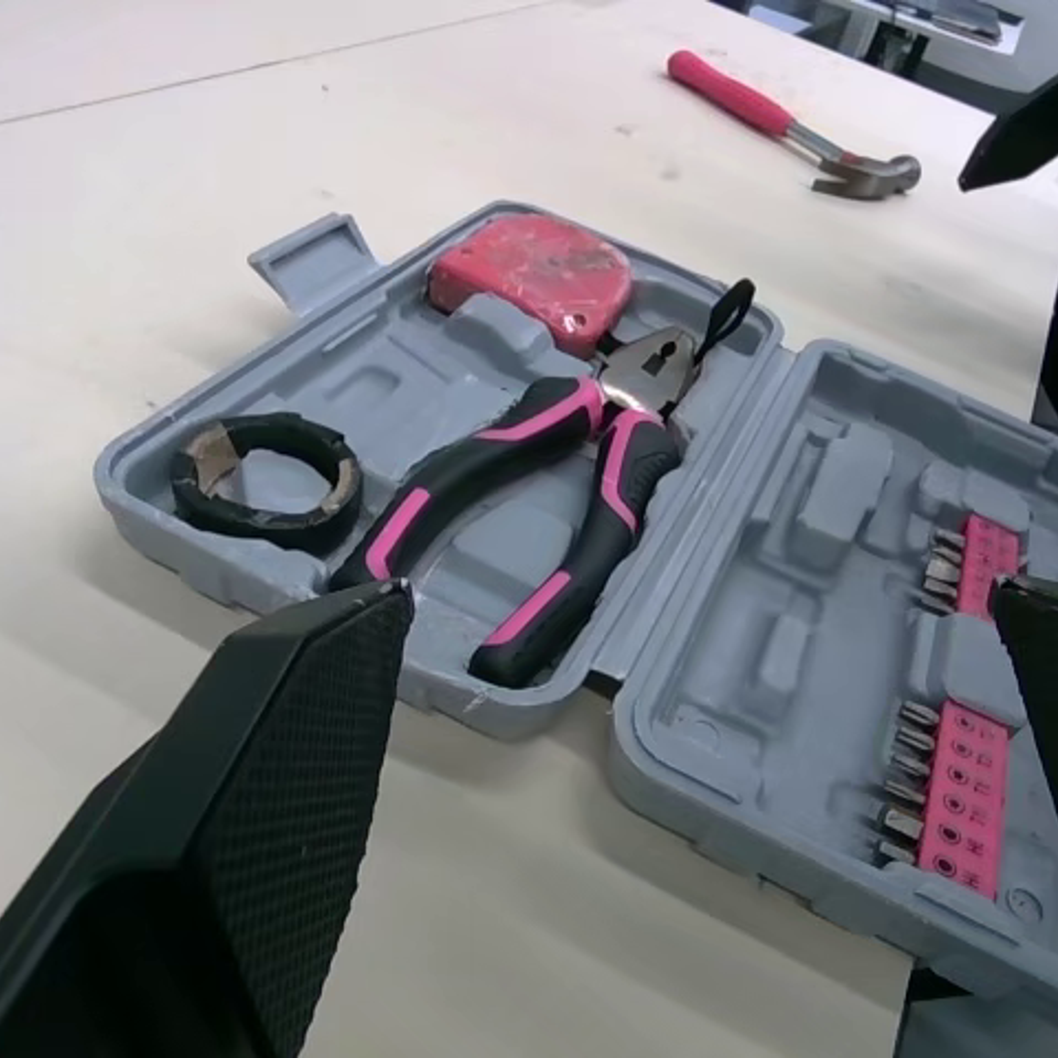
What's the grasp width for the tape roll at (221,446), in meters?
Looks like 0.043 meters.
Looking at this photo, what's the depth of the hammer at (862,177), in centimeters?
48.3 centimeters or so.
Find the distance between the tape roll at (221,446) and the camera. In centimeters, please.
Somewhere near 20.9 centimeters.
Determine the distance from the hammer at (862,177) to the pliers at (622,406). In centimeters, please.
Just about 30.9 centimeters.
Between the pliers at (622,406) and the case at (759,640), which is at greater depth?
The more distant is the pliers.
